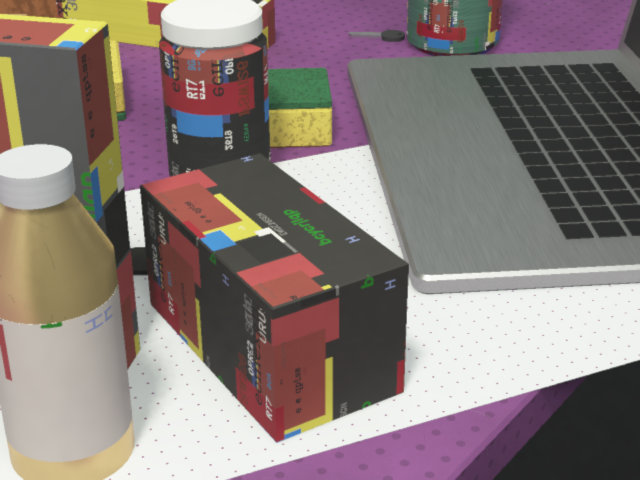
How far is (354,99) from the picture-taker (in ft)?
2.80

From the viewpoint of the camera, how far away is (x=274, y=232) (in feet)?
1.73

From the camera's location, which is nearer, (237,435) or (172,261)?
(237,435)

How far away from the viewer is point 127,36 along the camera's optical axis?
0.95 m

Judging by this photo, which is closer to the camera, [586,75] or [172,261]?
[172,261]

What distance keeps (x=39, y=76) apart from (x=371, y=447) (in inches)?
8.41

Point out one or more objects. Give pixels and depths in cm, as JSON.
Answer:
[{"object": "bottle", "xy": [59, 326], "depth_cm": 44.4}, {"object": "box", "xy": [276, 293], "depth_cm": 48.3}]

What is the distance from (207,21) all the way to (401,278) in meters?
0.24

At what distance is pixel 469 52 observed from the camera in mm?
919

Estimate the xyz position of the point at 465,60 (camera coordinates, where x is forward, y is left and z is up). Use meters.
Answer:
(0.887, -0.113, 0.139)

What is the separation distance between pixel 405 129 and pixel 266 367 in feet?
1.05

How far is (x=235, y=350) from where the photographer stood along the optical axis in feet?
1.71

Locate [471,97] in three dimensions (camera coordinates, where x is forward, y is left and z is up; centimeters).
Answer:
(82.3, -10.9, 10.2)

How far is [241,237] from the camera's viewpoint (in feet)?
1.72

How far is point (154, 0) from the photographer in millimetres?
930

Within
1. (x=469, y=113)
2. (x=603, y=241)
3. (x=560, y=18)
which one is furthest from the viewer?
(x=560, y=18)

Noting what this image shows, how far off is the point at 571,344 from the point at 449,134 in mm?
232

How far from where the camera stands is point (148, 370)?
0.56 meters
